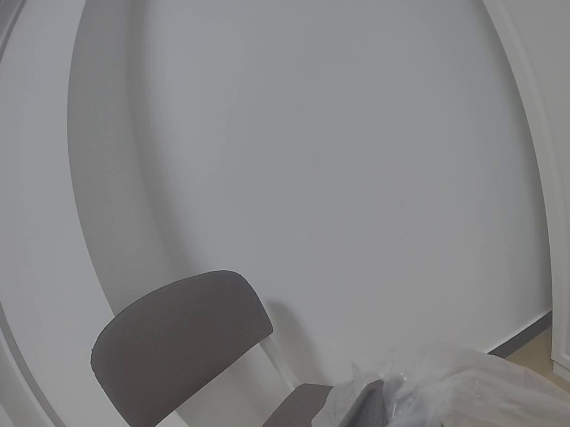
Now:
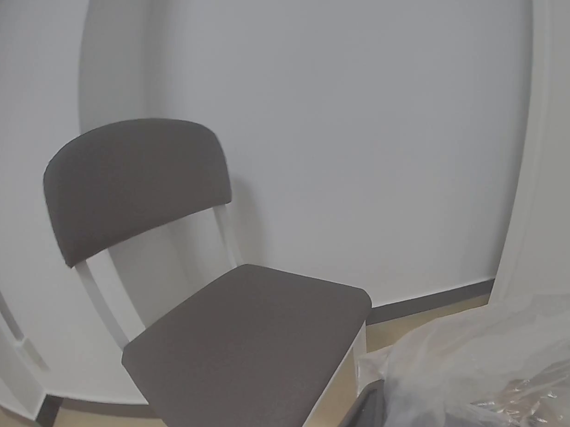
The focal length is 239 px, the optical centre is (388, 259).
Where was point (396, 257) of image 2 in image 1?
[446, 329]
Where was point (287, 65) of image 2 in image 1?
[285, 185]
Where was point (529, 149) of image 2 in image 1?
[546, 184]
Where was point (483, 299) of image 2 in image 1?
[545, 335]
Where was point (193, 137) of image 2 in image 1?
[220, 286]
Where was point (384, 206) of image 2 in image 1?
[421, 286]
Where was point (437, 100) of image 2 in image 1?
[438, 164]
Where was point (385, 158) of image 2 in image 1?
[407, 241]
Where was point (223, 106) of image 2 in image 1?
[239, 241]
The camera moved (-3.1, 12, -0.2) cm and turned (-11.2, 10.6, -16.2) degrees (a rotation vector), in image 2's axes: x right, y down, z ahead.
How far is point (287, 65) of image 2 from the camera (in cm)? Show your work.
Match in image 1: (285, 185)
Lens distortion: too large to triangulate
Depth ≈ 49.8 cm
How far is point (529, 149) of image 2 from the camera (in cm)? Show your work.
Match in image 1: (546, 184)
Lens distortion: too large to triangulate
Depth ≈ 61.4 cm
